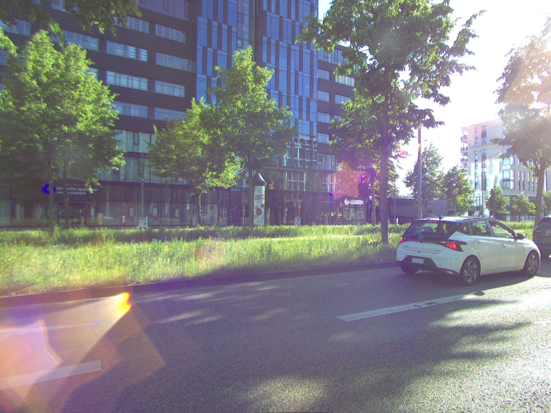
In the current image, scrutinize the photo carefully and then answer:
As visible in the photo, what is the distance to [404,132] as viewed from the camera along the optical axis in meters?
10.6

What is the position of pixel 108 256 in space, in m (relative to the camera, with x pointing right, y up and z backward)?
(-3.68, -1.07, -7.73)

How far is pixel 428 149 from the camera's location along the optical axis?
4431 cm

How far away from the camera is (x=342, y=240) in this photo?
409 inches

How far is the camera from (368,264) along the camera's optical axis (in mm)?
8918

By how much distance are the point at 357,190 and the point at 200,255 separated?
35483mm

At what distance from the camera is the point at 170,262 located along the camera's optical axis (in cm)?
742

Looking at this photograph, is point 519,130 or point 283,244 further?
point 519,130

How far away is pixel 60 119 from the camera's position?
15.6 meters

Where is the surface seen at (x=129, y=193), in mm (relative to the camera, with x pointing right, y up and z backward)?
(-17135, 1502, -41175)

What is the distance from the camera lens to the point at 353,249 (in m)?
9.40

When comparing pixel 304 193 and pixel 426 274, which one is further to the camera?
pixel 304 193

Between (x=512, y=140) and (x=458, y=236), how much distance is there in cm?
1131

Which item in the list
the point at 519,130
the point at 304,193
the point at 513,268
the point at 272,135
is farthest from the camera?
the point at 304,193

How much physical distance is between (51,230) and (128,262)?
1195 centimetres

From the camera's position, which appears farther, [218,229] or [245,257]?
[218,229]

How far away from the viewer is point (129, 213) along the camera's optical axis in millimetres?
41258

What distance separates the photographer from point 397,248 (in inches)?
312

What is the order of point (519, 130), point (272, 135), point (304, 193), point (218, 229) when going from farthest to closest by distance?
point (304, 193), point (272, 135), point (218, 229), point (519, 130)

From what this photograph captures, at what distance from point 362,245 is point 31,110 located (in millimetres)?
14900

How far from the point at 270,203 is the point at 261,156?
28.2 m

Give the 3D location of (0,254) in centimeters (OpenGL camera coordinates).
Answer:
(-497, -83, -645)

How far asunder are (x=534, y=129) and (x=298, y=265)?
43.6 feet
